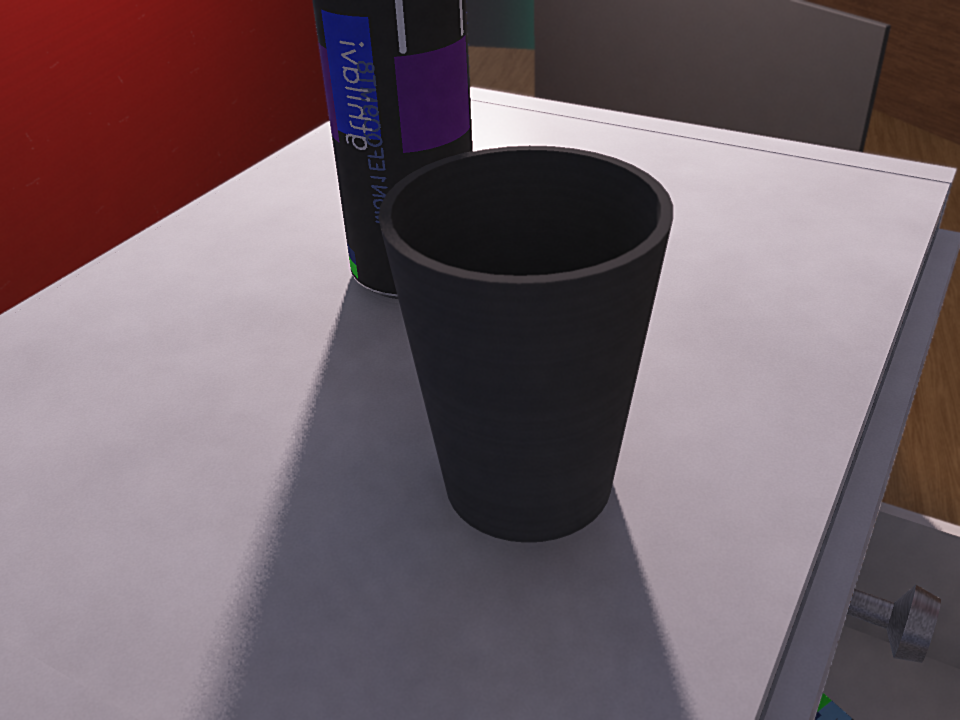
Prompt: What is the distance between the camera and the cup @ (527,341) in inches?
Response: 8.4

Prompt: Estimate the distance from the camera to the point at (901,463). Measure in inches.
Response: 96.6

Prompt: How far do you reckon the point at (901,463) is from the cup @ (527,341) in inches?
Response: 98.9

Prompt: For the log: distance between the point at (1,145) and the point at (650,657) in inches?
Response: 38.8

Prompt: From where the camera is, is the point at (1,145) the more distant one compared to the point at (650,657)?
Response: yes

